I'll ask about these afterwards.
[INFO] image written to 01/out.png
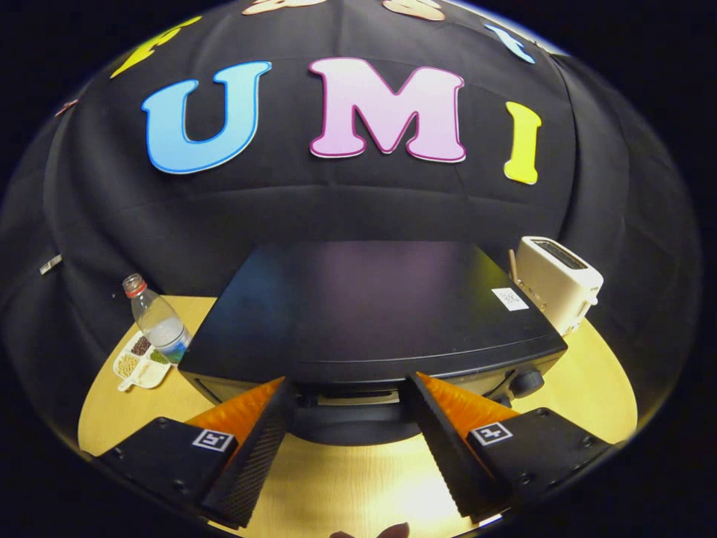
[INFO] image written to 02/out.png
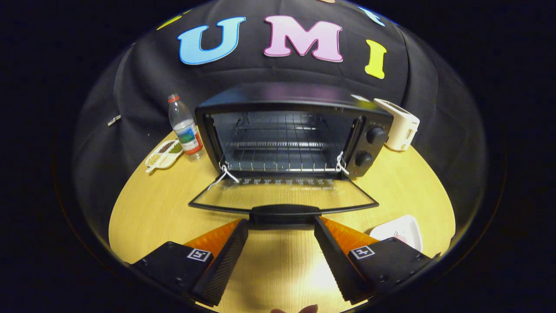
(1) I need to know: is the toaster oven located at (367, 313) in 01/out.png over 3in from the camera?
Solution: yep
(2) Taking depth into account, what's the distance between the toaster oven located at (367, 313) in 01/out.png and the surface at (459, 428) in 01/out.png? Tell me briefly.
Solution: Somewhere around 5.2in.
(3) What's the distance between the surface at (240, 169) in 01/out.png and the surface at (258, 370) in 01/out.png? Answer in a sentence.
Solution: That's roughly 18.8in.
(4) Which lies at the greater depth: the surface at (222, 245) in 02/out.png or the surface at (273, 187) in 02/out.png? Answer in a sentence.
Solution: The surface at (273, 187) in 02/out.png is the more distant one.
